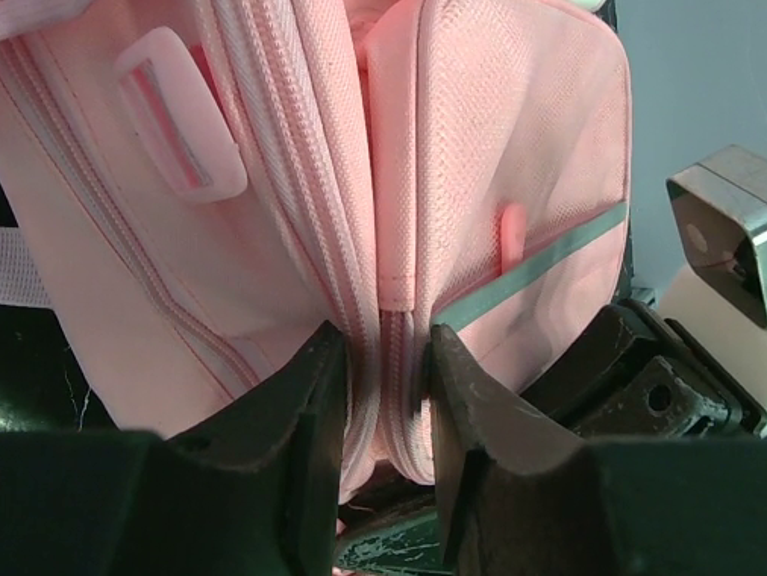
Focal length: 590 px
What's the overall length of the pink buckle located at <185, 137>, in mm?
35 millimeters

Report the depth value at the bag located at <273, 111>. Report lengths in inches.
4.3 inches

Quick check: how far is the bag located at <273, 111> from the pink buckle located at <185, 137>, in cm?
2.3 centimeters

